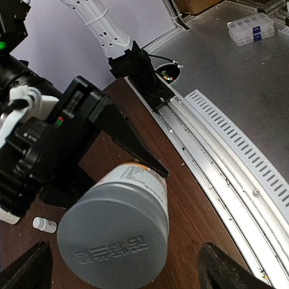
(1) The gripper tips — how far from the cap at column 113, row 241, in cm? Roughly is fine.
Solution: The cap at column 113, row 241 is located 2 centimeters from the end effector's fingertips.
